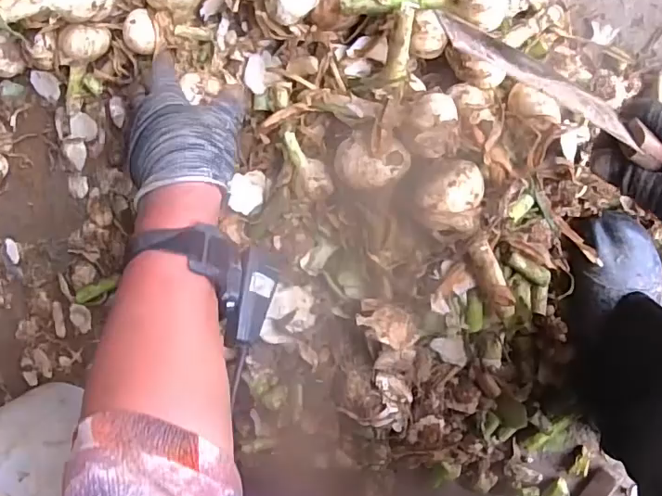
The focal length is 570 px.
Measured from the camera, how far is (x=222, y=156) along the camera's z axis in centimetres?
38.8

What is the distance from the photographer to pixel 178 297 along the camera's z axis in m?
0.32

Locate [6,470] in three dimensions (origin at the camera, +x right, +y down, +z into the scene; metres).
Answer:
(-0.311, 0.198, 0.445)

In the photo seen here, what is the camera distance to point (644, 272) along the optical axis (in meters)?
0.46

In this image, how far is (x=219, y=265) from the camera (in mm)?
352

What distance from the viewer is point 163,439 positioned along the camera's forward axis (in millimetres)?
267

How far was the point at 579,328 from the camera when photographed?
49.1 centimetres

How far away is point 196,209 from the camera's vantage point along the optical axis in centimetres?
35.9

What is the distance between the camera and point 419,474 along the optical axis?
580 millimetres

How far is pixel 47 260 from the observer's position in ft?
1.97
